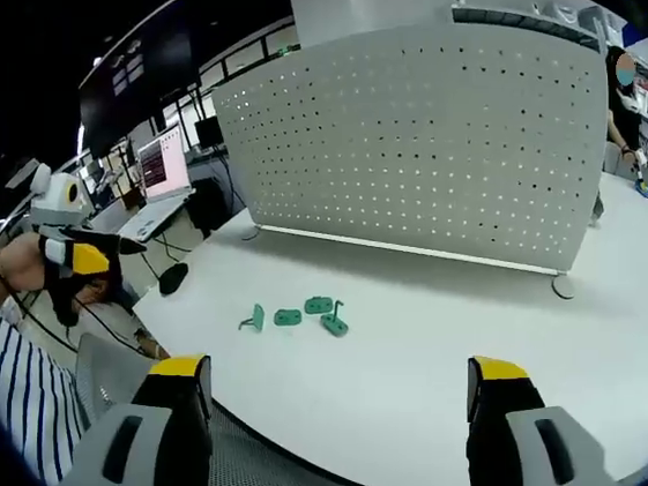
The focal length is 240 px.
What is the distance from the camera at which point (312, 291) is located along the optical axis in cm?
40.1

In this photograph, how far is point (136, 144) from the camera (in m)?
3.143

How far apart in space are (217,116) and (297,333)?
48.7 cm

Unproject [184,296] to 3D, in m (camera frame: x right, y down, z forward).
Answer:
(-0.306, 0.114, 0.462)

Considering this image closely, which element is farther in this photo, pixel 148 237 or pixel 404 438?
pixel 148 237

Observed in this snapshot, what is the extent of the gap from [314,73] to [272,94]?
0.098m

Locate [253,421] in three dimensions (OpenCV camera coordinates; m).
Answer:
(-0.088, 0.215, 0.228)

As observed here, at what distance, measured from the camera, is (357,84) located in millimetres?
297

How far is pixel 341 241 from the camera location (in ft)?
1.637

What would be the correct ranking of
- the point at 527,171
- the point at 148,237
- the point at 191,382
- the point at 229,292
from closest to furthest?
the point at 191,382 < the point at 527,171 < the point at 229,292 < the point at 148,237

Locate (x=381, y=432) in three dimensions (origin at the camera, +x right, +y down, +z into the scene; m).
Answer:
(0.058, 0.200, 0.195)

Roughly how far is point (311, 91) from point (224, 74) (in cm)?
490.1

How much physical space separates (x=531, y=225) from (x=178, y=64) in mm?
870

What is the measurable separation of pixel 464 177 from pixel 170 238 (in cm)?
332.2

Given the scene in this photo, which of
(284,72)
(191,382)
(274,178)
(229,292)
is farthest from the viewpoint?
(274,178)

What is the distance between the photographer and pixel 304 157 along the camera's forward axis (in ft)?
1.392

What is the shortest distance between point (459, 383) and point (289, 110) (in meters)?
0.477

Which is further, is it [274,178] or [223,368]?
[274,178]

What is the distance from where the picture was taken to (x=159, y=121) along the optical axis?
66.2 cm

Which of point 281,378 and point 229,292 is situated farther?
point 229,292

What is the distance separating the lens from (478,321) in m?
0.273

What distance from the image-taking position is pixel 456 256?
37.9 centimetres

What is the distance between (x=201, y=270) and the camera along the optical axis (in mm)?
528
